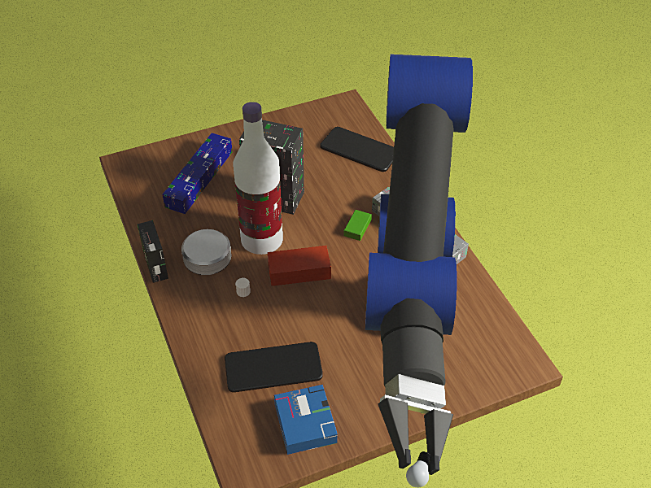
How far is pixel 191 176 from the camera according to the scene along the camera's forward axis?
1.618m

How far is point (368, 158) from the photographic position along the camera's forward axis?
1694mm

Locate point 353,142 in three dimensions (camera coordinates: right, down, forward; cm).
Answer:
(5.6, -20.3, 172.5)

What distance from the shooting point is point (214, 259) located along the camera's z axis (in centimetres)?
148.0

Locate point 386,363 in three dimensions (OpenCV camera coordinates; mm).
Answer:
(73, 145, 1039)

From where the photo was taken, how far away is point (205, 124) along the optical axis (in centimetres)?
318.1

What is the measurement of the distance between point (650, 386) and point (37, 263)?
1.881 metres

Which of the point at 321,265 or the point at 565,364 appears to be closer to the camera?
the point at 321,265

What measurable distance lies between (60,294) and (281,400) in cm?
153.7

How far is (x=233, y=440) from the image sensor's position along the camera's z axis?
128.7 centimetres

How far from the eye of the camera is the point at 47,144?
10.190ft

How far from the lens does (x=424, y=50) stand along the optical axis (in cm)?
349.4

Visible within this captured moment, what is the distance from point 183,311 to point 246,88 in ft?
6.595

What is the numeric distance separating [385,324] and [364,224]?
51.3 centimetres

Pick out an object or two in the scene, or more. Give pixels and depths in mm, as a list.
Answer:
- box (152,251): 1435 mm
- bottle (257,186): 1411 mm

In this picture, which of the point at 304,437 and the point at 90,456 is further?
the point at 90,456

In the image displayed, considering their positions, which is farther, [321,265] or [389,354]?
[321,265]

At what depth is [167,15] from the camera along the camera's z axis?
365.7cm
